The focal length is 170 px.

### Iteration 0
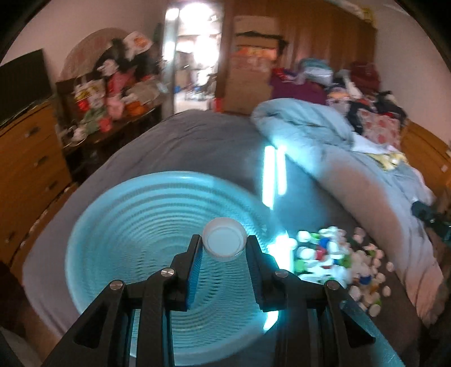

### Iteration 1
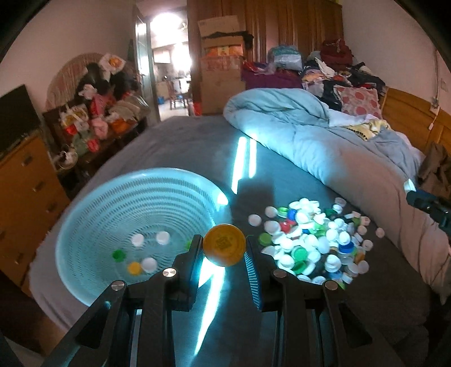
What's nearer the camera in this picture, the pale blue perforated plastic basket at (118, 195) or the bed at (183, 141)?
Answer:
The pale blue perforated plastic basket
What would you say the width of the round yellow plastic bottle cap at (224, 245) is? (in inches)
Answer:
1.1 in
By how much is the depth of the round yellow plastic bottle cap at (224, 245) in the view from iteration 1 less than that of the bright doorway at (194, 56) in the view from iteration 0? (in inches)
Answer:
131.8 in
